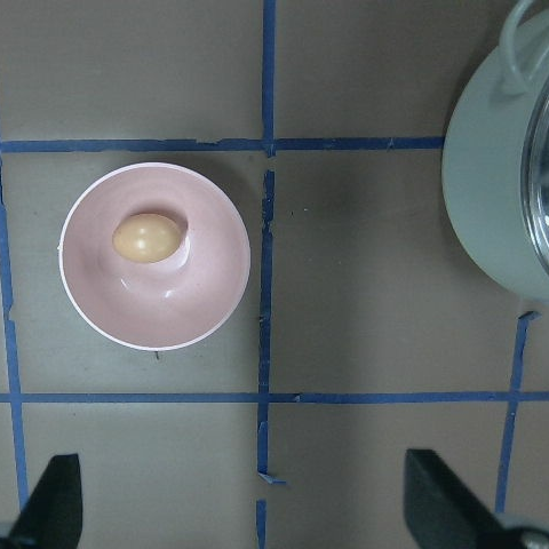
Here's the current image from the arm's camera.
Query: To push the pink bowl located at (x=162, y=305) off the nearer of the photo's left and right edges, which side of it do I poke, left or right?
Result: right
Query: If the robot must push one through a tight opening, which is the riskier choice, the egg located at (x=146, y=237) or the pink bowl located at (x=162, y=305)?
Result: the pink bowl
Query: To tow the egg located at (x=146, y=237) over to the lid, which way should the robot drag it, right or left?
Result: right
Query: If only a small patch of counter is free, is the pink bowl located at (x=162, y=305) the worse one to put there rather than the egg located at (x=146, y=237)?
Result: yes
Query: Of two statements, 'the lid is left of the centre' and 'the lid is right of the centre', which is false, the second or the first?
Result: the first
